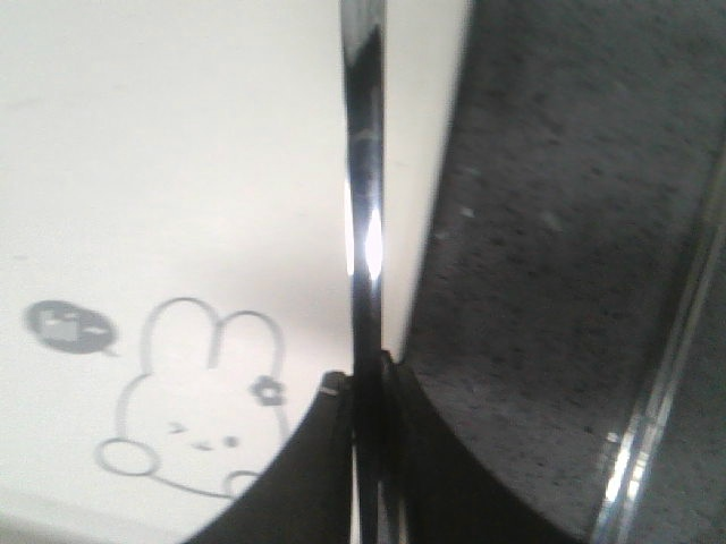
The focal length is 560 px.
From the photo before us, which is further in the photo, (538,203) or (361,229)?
(538,203)

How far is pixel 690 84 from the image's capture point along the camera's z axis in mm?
185

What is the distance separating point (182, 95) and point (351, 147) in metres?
0.098

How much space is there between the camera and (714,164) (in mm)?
188

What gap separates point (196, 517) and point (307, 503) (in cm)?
15.7

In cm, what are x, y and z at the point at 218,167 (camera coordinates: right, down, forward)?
(-4.7, -3.1, 18.8)

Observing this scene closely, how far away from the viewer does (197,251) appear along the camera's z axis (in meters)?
0.191

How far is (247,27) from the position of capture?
0.182 meters

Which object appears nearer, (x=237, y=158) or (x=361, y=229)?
(x=361, y=229)

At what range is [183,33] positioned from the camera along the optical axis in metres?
0.183

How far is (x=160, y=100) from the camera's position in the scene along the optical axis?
18.6 centimetres

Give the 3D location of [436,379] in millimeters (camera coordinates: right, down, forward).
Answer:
(27, 42, 197)

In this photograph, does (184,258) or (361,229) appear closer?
(361,229)

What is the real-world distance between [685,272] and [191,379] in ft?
0.572

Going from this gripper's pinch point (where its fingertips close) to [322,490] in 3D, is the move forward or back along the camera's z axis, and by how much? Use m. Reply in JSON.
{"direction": "back", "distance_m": 0.044}

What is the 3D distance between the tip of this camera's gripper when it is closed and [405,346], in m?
0.080

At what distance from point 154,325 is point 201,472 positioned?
0.055 metres

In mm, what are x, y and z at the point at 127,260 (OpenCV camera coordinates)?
(-79, 0, 192)

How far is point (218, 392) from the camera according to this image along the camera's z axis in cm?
19.7

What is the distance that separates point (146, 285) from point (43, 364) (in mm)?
46

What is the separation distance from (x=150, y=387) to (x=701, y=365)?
19.2cm

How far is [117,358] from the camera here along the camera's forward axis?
7.73 inches

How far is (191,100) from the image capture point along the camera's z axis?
185 millimetres

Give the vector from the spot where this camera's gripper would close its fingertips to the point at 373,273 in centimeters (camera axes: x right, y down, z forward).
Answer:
(0.0, -2.9, 0.1)

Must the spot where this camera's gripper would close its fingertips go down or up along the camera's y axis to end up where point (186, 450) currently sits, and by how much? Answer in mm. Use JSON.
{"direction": "down", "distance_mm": 36}
